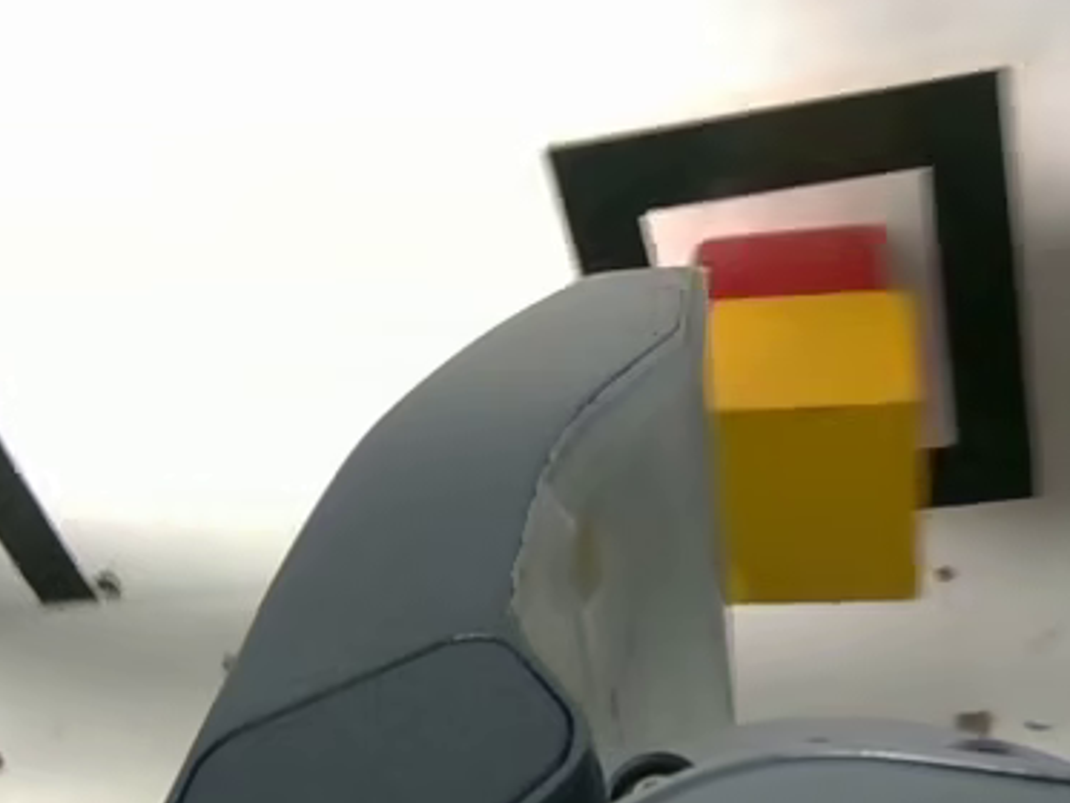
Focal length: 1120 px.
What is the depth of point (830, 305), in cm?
20.6
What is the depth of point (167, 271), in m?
0.27
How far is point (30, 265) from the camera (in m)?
0.27
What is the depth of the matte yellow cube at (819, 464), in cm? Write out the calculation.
Actual size ≈ 5.5 cm
Opposite edges: (810, 297), (827, 601)
Size in pixels = sqrt((827 - 810)^2 + (601 - 297)^2) = 304 px
Depth = focal length * actual size / size in pixels = 1120 * 5.5 / 304 = 20.3 cm
